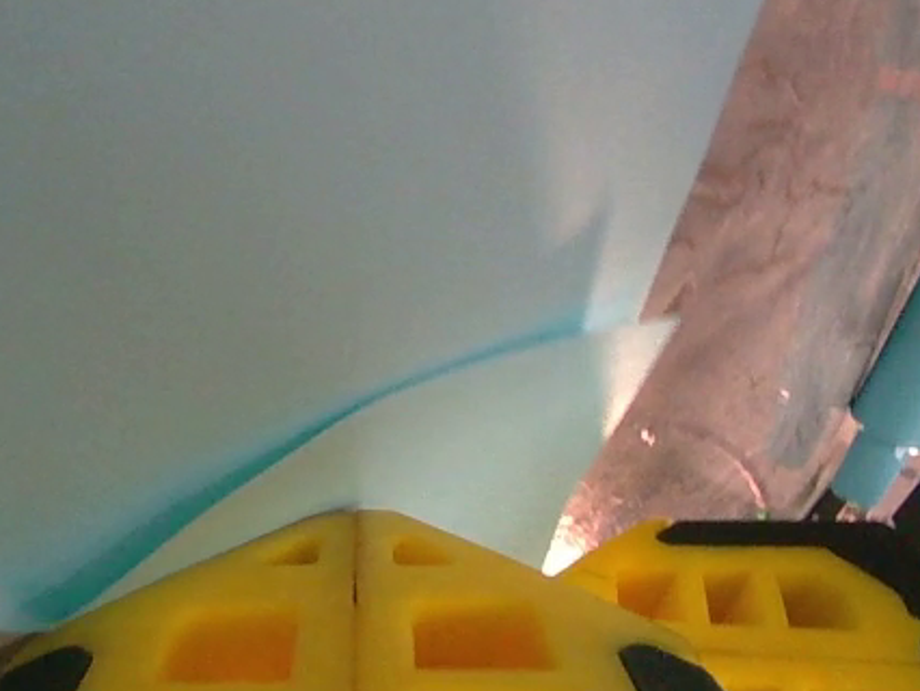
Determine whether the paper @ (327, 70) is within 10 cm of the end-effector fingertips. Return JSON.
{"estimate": true}

